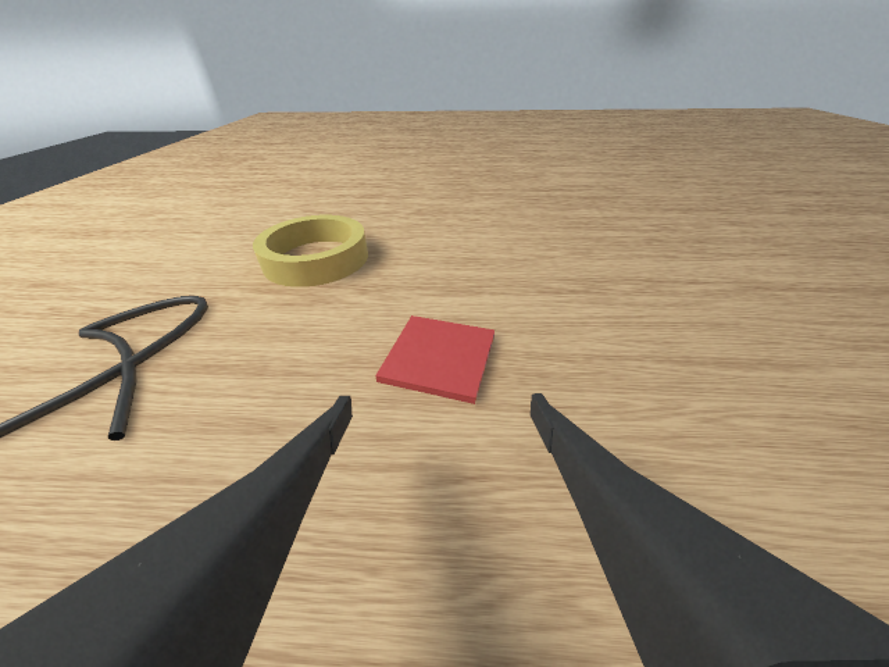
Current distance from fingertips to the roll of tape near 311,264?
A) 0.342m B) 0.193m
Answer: B
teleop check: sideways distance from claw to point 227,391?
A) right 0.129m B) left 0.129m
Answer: B
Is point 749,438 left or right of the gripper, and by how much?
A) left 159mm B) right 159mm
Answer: B
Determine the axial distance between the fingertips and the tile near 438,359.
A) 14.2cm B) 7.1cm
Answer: B
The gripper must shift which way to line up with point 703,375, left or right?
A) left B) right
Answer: B
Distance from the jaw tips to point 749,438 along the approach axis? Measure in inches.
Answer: 0.8in
